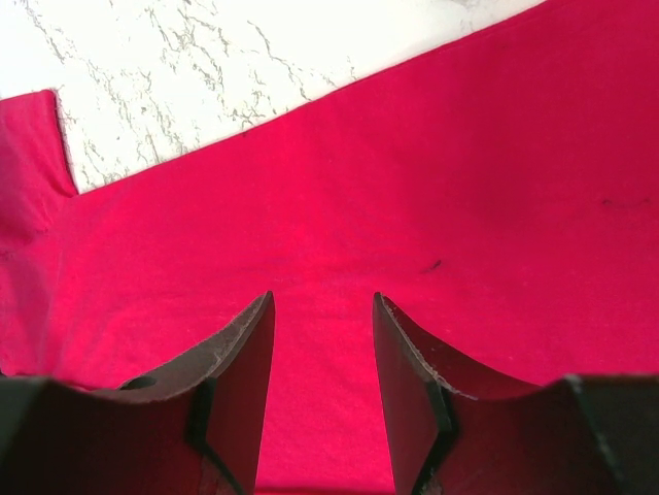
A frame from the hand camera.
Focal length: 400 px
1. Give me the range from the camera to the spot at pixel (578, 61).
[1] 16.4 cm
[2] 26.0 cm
1
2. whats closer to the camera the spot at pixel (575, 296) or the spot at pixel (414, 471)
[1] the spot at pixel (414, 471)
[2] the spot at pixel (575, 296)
1
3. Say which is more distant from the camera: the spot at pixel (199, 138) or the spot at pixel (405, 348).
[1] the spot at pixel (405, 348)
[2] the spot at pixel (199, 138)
2
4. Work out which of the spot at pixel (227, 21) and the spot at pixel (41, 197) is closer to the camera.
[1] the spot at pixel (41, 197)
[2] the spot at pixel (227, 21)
2
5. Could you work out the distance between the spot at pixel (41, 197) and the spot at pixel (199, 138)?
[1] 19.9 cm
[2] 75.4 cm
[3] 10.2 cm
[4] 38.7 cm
1
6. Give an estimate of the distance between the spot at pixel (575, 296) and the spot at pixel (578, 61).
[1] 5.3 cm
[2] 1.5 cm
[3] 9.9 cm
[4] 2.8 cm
3
